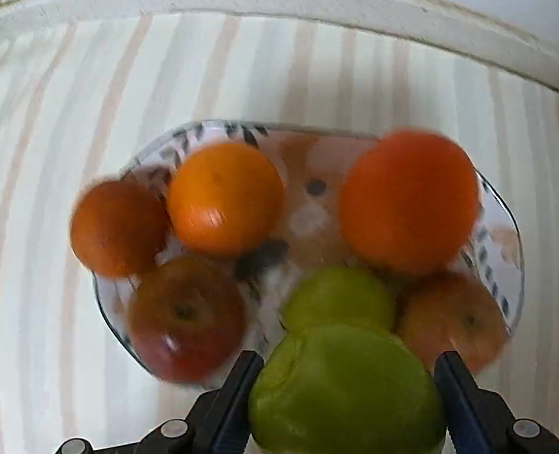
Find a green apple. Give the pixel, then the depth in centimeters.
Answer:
(345, 413), 7.8 centimeters

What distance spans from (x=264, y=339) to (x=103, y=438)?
5.54 inches

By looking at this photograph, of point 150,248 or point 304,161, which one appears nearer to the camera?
point 150,248

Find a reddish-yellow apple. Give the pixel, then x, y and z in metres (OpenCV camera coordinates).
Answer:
[455, 319], at (0.085, 0.045, 0.158)

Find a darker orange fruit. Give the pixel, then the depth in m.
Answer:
[117, 227], 0.164 m

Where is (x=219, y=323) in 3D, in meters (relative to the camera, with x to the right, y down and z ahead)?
(-0.029, 0.044, 0.164)

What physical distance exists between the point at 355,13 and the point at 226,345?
269 millimetres

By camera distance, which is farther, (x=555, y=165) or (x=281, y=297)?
(x=555, y=165)

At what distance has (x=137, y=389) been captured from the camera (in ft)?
0.691

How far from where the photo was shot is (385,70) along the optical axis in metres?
0.270

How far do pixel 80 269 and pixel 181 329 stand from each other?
12.0cm

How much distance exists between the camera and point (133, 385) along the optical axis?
211 mm

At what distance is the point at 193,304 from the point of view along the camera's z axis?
16.2 cm

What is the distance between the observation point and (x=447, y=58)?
277mm

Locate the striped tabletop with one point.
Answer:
(19, 214)

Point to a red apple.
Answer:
(184, 325)

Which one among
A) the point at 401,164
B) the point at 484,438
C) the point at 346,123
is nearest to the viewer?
the point at 484,438

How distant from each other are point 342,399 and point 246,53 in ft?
0.868

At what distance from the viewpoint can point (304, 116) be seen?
0.842 feet

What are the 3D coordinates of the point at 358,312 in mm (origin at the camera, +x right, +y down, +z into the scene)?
(38, 42, 171)

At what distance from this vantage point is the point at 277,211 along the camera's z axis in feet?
0.649

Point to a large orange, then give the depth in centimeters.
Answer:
[407,200], 16.4 centimeters

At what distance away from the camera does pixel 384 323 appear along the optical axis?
0.575 feet
